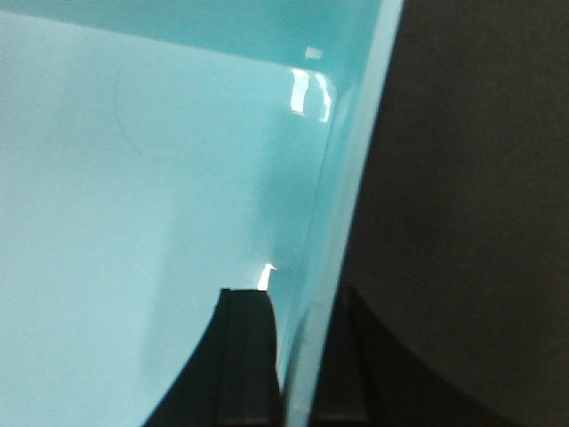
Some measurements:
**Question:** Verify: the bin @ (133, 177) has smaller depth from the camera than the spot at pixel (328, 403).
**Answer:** no

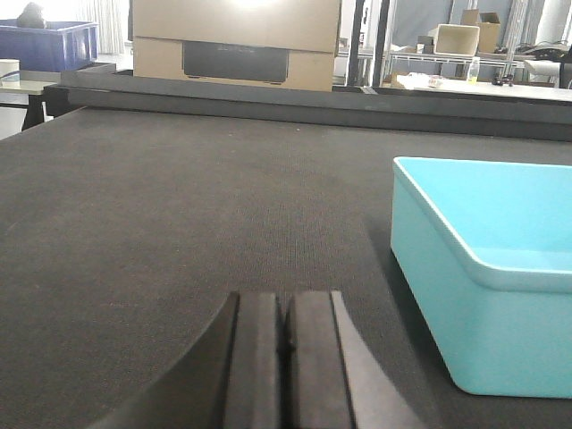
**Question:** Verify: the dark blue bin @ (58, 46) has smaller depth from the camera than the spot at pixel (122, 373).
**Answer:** no

